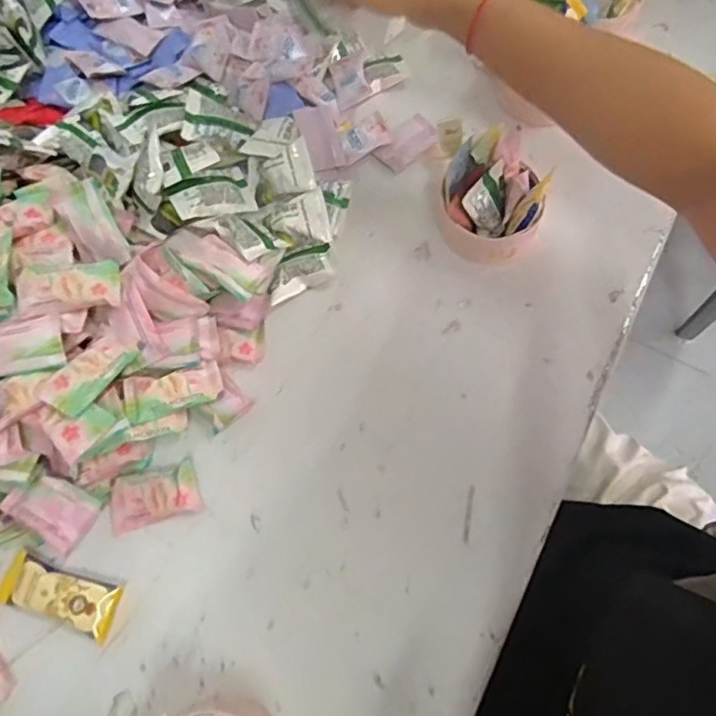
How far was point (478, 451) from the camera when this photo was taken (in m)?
0.426

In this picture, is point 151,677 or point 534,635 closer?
point 151,677

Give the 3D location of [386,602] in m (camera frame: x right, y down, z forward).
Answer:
(0.021, 0.160, 0.404)

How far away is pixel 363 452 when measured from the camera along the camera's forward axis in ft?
1.428

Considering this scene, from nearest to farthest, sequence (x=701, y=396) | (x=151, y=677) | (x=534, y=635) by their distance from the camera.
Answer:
(x=151, y=677) < (x=534, y=635) < (x=701, y=396)

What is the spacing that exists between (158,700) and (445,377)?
0.913 feet

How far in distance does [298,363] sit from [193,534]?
0.139 meters

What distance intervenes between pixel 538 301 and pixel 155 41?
44.2cm

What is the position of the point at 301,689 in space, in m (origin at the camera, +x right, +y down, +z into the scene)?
(-0.034, 0.207, 0.397)

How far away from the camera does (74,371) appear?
0.415m

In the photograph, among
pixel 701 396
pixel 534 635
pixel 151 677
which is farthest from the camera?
pixel 701 396

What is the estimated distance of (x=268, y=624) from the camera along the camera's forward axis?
41.1cm

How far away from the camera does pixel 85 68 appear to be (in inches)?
21.05

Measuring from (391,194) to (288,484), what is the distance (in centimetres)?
25.2

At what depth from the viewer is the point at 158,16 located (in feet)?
1.841

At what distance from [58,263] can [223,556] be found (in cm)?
23.6

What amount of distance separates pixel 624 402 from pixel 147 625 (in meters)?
1.088

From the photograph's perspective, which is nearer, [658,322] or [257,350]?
[257,350]

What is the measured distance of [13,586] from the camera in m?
0.423

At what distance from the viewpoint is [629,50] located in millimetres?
321

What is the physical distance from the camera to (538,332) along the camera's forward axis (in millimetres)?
453

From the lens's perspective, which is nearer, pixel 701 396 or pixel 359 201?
pixel 359 201

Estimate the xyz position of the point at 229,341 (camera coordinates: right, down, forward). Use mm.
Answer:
(-97, -14, 458)
